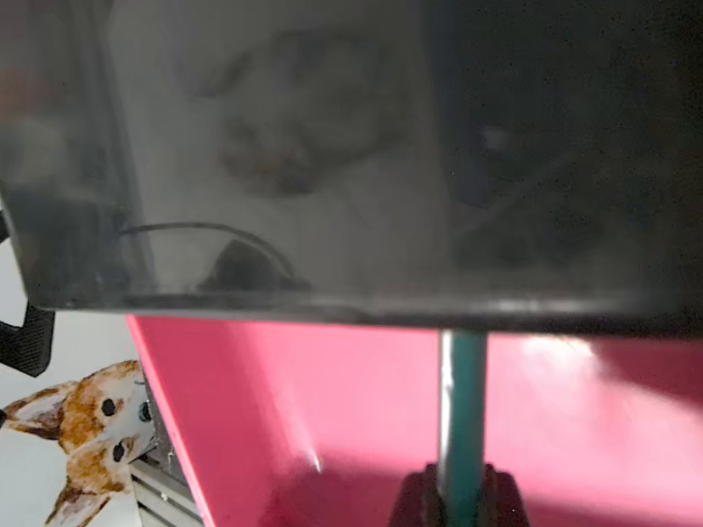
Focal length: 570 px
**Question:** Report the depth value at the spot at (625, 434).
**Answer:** 11.6 cm.

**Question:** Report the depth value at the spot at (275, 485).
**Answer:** 19.1 cm.

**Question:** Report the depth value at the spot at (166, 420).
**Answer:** 17.5 cm.

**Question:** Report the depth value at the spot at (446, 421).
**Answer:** 8.6 cm.

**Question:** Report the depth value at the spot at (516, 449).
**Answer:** 13.5 cm.

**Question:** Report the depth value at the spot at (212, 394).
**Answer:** 17.9 cm.

